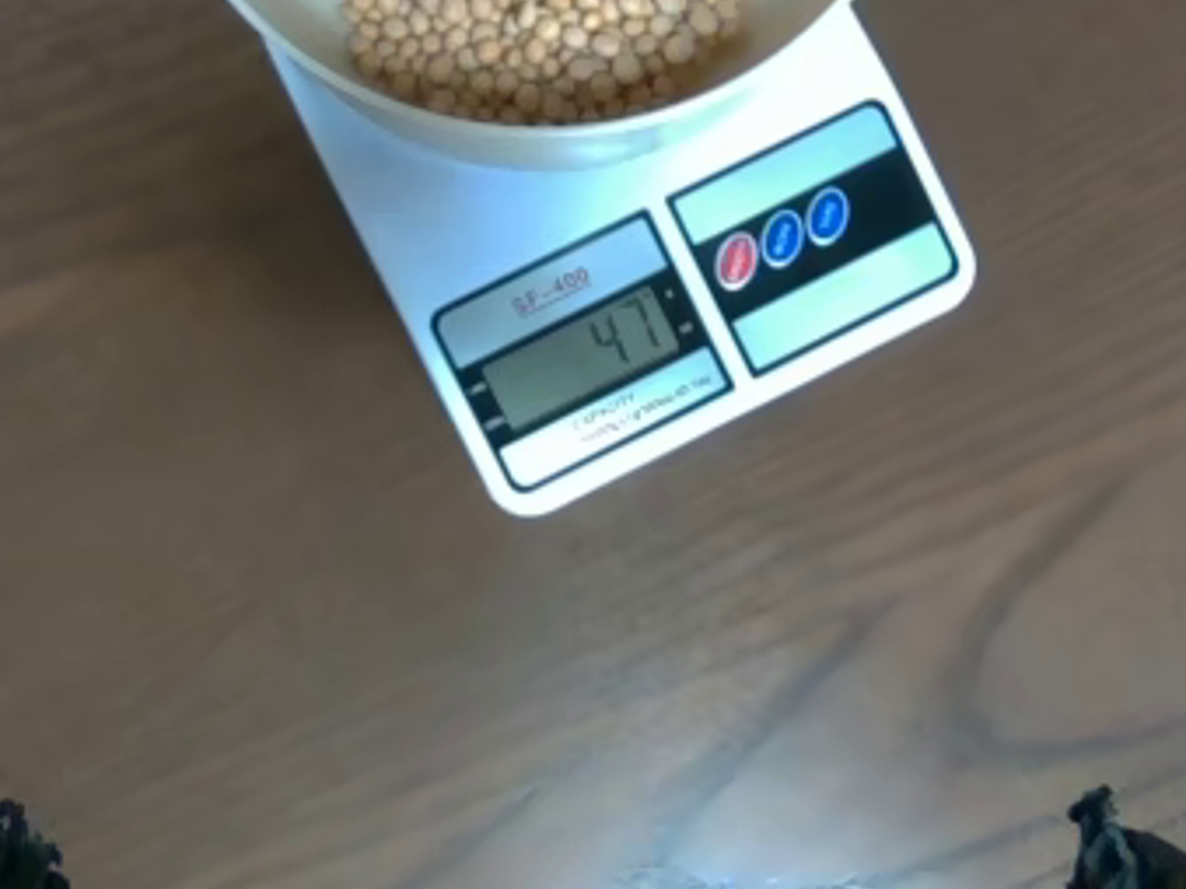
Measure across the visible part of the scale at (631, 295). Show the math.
Real size ~ 14.9 cm
Edge pixels: (392, 293), (871, 54)
Apparent size = sqrt((871 - 392)**2 + (293 - 54)**2) = 535 px
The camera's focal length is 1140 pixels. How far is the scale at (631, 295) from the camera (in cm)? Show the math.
Distance = focal length * real size / apparent size = 1140 * 14.9 / 535 = 31.7 cm
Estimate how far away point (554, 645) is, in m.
0.322
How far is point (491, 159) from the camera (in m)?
0.262
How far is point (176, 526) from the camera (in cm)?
32.4
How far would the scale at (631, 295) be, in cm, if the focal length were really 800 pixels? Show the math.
Distance = focal length * real size / apparent size = 800 * 14.9 / 535 = 22.3 cm
